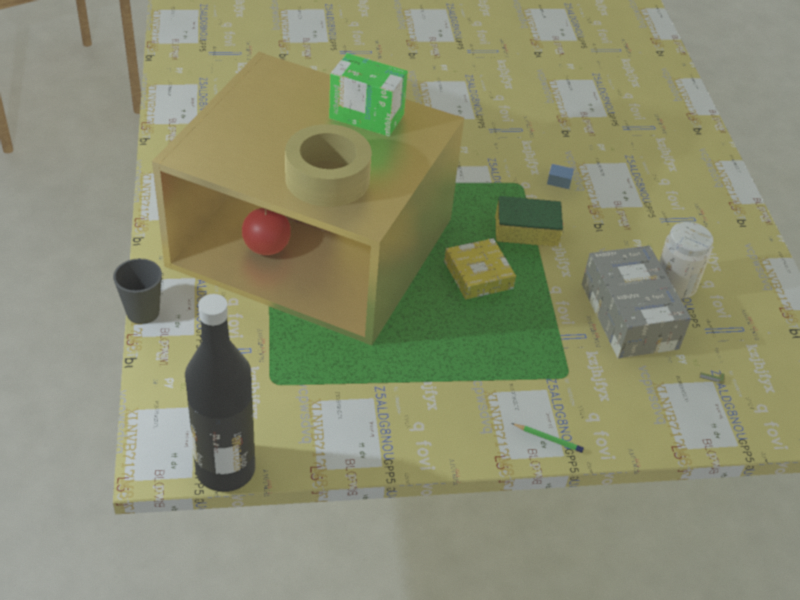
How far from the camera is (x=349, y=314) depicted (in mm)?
1585

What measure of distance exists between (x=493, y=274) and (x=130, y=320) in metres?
0.53

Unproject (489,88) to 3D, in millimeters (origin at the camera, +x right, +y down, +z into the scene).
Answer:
(162, -383, 2008)

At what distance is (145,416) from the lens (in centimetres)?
145.1

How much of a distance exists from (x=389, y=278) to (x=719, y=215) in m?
0.61

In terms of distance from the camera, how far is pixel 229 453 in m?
1.32

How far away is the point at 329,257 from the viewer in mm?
1662

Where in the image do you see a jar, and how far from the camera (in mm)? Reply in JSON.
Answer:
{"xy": [686, 256], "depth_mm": 1606}

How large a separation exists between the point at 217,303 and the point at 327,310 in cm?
40.9

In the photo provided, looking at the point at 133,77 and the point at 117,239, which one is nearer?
the point at 117,239

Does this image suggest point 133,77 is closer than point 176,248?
No

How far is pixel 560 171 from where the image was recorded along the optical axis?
1.82 meters

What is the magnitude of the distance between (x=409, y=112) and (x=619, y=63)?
0.65 meters

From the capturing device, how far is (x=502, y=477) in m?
1.42

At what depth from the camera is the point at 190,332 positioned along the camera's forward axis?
155.7 cm

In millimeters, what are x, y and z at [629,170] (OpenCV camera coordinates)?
(388, -219, 1873)

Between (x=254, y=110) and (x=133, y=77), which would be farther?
(x=133, y=77)

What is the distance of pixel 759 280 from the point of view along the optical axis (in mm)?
1709
